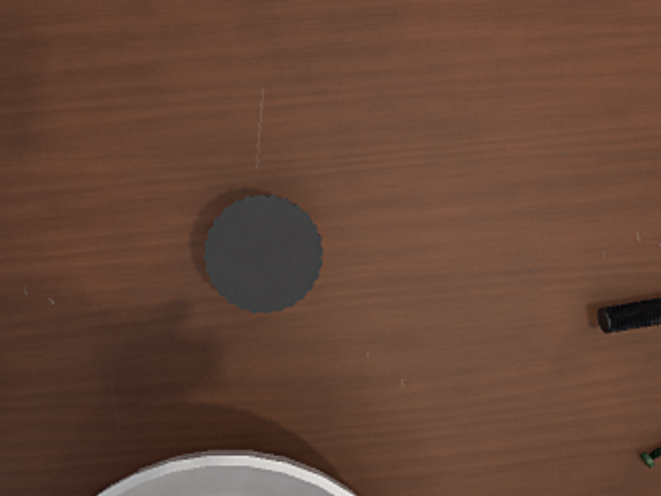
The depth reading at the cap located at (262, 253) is 25.3 cm.
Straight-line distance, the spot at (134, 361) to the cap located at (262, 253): 6.7 cm.
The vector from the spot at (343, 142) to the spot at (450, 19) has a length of 6.1 cm.
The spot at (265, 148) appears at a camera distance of 27.3 cm.
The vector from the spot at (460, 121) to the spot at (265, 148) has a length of 7.4 cm.
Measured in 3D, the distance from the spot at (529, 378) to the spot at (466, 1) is 14.4 cm.
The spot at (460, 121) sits 27.7 cm from the camera.
